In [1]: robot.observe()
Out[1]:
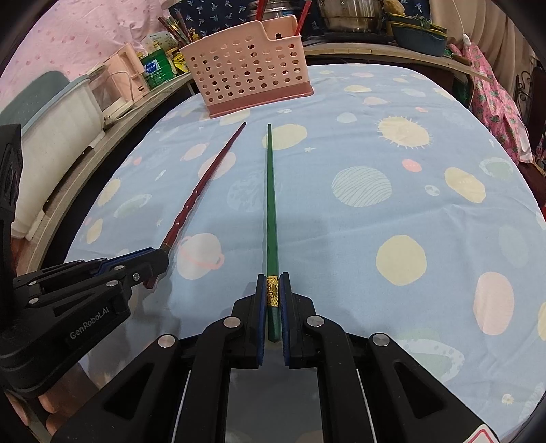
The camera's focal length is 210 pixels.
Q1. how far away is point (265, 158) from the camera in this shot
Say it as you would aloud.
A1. Twenty-one centimetres.

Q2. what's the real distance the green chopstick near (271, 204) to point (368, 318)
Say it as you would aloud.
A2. Eleven centimetres.

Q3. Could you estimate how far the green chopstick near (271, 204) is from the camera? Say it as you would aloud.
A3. Sixteen centimetres.

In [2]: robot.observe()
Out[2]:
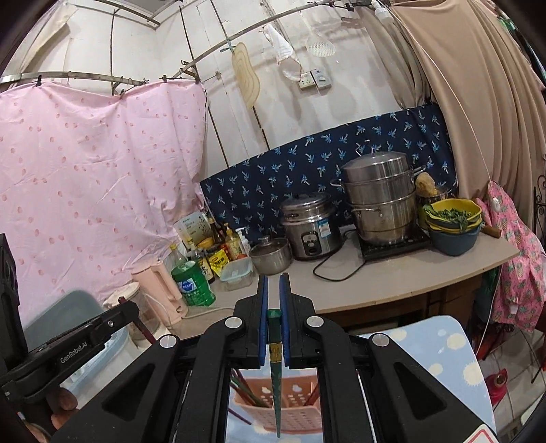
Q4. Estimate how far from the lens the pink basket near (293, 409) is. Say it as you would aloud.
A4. Twenty-three centimetres.

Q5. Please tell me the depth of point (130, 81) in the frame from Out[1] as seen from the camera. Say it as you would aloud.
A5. Forty-nine centimetres.

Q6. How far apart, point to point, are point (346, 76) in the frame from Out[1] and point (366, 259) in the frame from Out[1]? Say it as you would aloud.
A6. Thirty-nine centimetres.

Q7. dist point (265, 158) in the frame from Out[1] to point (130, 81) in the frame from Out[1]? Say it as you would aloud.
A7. Seventy-six centimetres.

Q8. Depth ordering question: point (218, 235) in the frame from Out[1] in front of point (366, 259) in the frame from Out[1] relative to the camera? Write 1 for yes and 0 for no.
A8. 0

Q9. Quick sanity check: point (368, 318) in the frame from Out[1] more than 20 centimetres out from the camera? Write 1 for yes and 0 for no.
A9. 0

